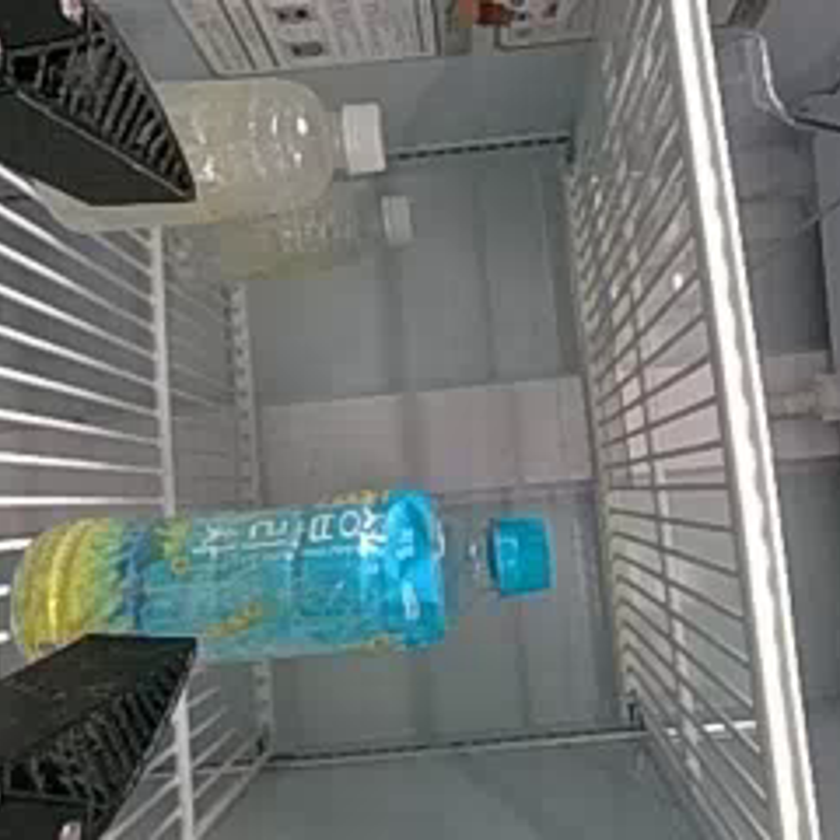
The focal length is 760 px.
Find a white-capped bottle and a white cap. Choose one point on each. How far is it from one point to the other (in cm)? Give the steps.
White-capped bottle: at (295, 243), depth ≈ 47.4 cm
White cap: at (358, 113), depth ≈ 35.0 cm
Difference across the image ≈ 6.6 cm
Depth difference = 47.4 − 35.0 = 12.4 cm
Straight-line distance = √(difference across the image² + depth difference²) = √(6.6² + 12.4²) = 14.0 cm
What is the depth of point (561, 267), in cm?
63.5
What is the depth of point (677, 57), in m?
0.283
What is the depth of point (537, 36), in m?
0.467
